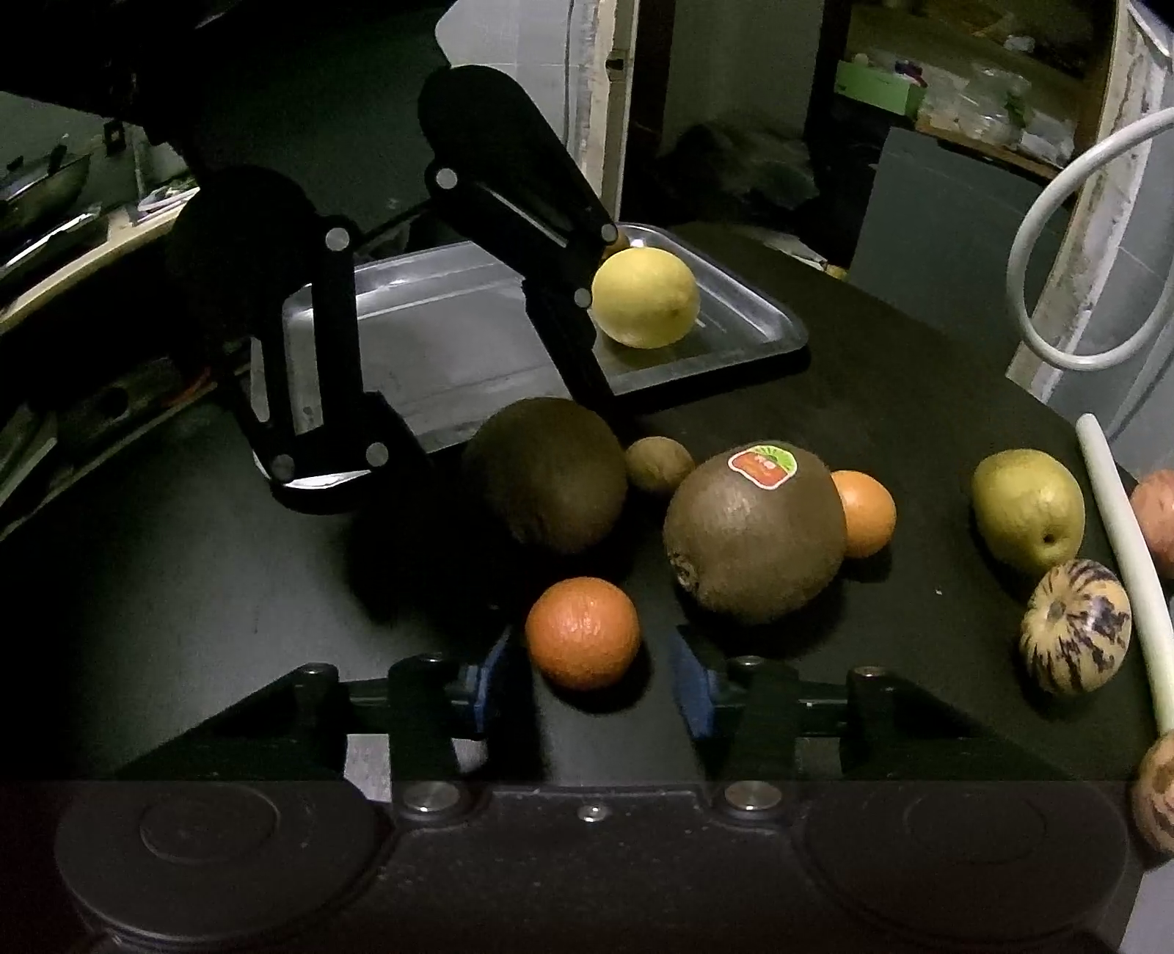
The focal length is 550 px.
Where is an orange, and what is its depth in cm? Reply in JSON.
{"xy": [584, 632], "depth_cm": 14.6}
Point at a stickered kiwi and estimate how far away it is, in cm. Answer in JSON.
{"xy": [756, 533], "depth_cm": 15.1}
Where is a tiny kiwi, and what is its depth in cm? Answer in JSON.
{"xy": [659, 463], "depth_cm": 20.0}
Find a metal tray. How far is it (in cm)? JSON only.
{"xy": [441, 346], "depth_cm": 28.9}
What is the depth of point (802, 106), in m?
1.385
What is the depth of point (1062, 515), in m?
0.160
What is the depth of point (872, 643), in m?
0.177
